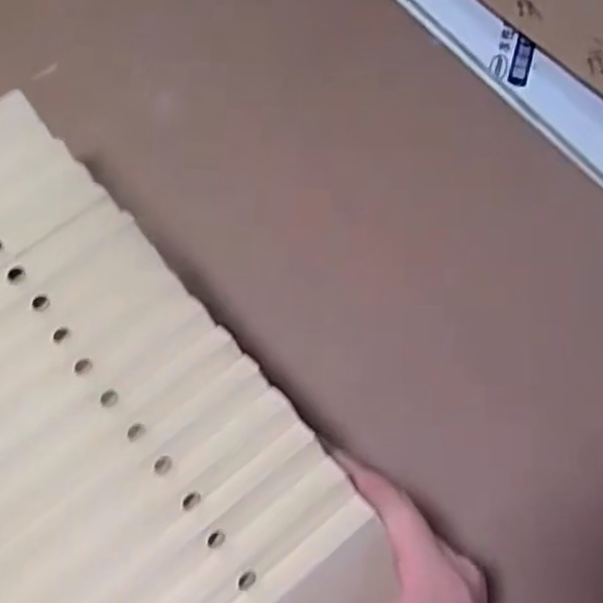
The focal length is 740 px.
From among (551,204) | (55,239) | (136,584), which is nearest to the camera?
(136,584)

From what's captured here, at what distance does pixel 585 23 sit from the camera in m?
0.629

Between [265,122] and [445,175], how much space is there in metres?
0.144

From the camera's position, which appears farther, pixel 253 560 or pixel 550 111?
pixel 550 111

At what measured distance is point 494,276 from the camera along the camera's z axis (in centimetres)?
54.8

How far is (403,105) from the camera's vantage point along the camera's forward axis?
22.84 inches

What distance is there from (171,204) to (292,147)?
4.35 inches

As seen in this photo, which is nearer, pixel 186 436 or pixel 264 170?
pixel 186 436

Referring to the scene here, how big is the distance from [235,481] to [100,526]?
0.063m

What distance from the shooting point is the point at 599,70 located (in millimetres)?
599

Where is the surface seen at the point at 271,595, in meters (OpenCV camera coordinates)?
(-0.013, 0.125, 0.325)

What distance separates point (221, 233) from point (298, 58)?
16.9 cm

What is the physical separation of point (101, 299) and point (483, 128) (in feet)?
1.107

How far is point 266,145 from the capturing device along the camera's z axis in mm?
563

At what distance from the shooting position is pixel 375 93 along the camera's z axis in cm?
58.3

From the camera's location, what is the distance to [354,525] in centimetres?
33.2

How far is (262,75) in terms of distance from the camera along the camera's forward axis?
1.890ft

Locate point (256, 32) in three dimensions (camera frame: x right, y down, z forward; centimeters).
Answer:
(-3.7, -21.8, 58.7)

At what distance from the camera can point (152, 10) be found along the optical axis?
22.99 inches

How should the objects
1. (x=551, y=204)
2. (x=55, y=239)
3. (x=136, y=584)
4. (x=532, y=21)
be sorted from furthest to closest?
(x=532, y=21), (x=551, y=204), (x=55, y=239), (x=136, y=584)

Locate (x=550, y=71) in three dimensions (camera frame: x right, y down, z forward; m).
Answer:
(0.199, -0.185, 0.599)

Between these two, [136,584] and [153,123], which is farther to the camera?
[153,123]

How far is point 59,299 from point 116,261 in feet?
0.112
